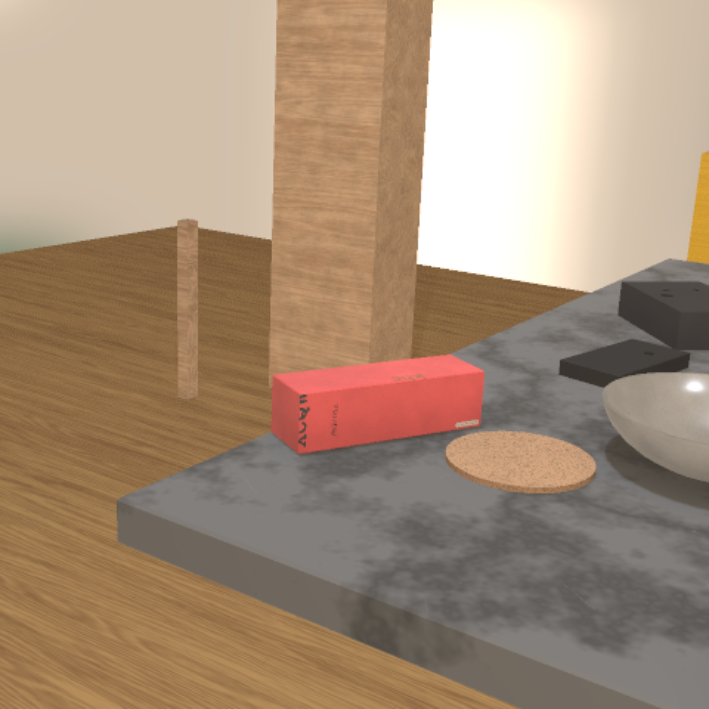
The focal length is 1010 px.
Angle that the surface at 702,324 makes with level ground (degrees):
90
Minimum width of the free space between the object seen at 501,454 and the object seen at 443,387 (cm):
2
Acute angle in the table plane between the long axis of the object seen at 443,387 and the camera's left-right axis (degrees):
28
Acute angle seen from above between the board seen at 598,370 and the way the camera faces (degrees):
45
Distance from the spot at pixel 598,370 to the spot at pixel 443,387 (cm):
19
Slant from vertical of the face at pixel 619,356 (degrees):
90
